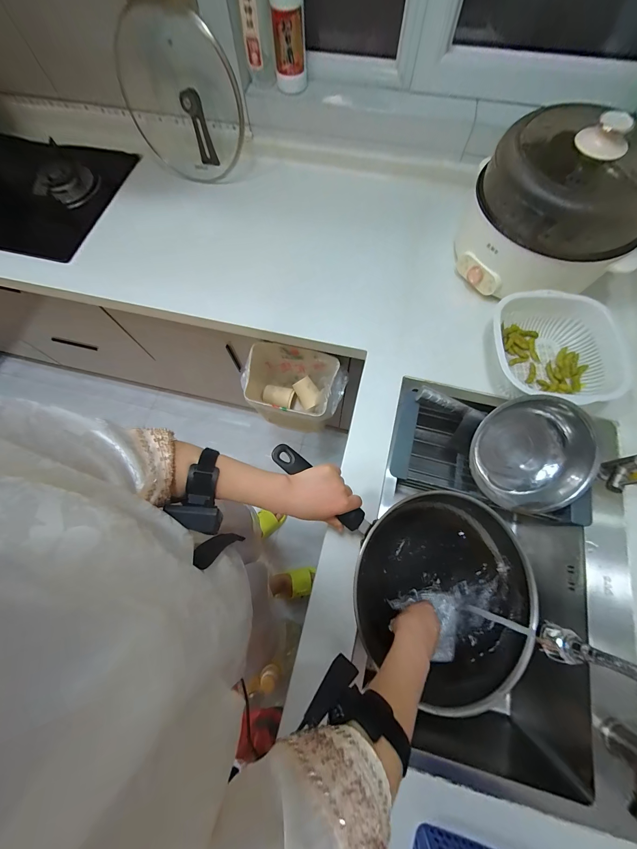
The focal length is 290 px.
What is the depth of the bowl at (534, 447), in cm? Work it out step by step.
Edges: (469, 457), (599, 457)
Actual span ≈ 25.6 cm
Apparent span = 599 - 469 = 130 px
Depth = focal length * actual span / apparent span = 290 * 25.6 / 130 = 57.1 cm
